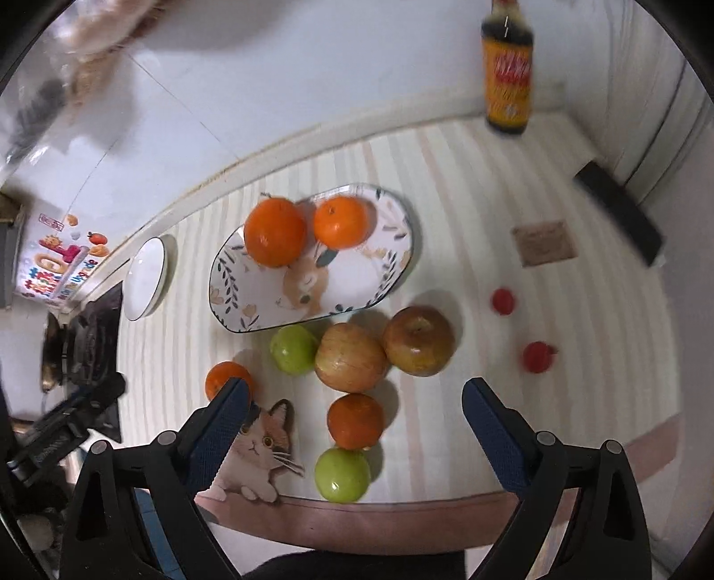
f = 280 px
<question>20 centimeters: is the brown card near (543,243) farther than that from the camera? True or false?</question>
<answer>True</answer>
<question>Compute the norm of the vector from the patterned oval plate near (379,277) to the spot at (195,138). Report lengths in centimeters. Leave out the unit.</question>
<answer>34.5</answer>
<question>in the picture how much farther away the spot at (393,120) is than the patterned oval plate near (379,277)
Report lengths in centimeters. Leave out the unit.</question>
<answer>4.5</answer>
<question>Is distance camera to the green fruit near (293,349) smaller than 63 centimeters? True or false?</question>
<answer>True</answer>
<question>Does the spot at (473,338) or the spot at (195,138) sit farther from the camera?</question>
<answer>spot at (195,138)</answer>
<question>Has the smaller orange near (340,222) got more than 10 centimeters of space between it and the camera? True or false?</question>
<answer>True</answer>
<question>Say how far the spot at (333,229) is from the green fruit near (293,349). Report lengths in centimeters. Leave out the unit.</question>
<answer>12.8</answer>
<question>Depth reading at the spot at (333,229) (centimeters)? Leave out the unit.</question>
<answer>27.9</answer>
